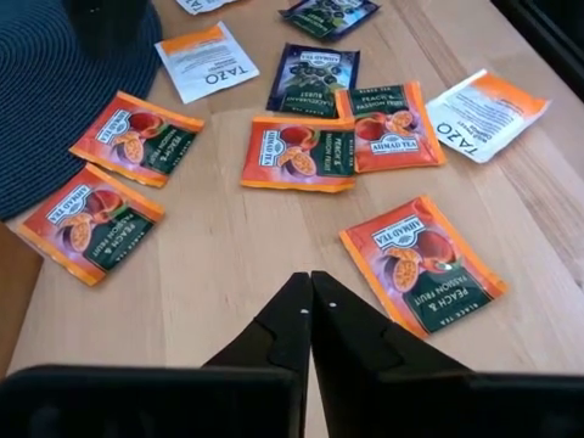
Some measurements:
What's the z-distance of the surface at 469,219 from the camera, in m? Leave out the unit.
0.255
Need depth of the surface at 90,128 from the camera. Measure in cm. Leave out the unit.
28.5
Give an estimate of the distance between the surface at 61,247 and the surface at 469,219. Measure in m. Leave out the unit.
0.257
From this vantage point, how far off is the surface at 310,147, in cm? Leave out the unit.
27.9
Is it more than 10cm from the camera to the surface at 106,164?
yes
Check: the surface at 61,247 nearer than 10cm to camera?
no
